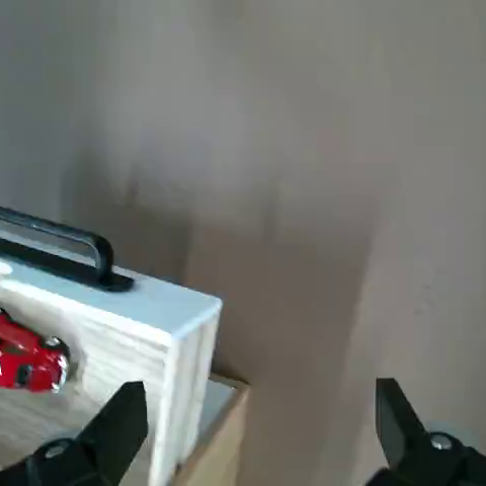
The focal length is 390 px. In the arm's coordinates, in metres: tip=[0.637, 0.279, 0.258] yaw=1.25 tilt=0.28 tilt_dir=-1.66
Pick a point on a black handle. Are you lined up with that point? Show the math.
Black handle: pixel (98, 275)
Where the gripper would land: (347, 255)
Error right in the image ≈ -0.167 m
Error up in the image ≈ 0.007 m (measured in the arm's xy plane; from this camera angle, the point appears below the landing spot)
Image right, in the arm's axes = (cos(yaw), sin(yaw)) = (cos(1.25), sin(1.25)) = (0.315, 0.949)
Image up, in the arm's axes = (-sin(yaw), cos(yaw)) = (-0.949, 0.315)
Move = error right × image right + error up × image up = -0.167 × (0.315, 0.949) + 0.007 × (-0.949, 0.315) = (-0.059, -0.156) m
Goal = tip + move = (0.637, 0.279) + (-0.059, -0.156) = (0.578, 0.123) m
Distance to move = √((-0.059)² + (-0.156)²) = 0.167 m
Lined up (within 0.02 m)? 0.167 ≥ 0.02, so no
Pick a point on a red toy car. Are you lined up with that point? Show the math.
Red toy car: pixel (13, 356)
Where the gripper would land: (347, 255)
Error right in the image ≈ -0.230 m
Error up in the image ≈ -0.055 m
Image right, in the arm's axes = (cos(yaw), sin(yaw)) = (cos(1.25), sin(1.25)) = (0.315, 0.949)
Image up, in the arm's axes = (-sin(yaw), cos(yaw)) = (-0.949, 0.315)
Move = error right × image right + error up × image up = -0.230 × (0.315, 0.949) + (-0.055) × (-0.949, 0.315) = (-0.020, -0.236) m
Goal = tip + move = (0.637, 0.279) + (-0.020, -0.236) = (0.617, 0.043) m
Distance to move = √((-0.020)² + (-0.236)²) = 0.237 m
Lined up (within 0.02 m)? 0.237 ≥ 0.02, so no
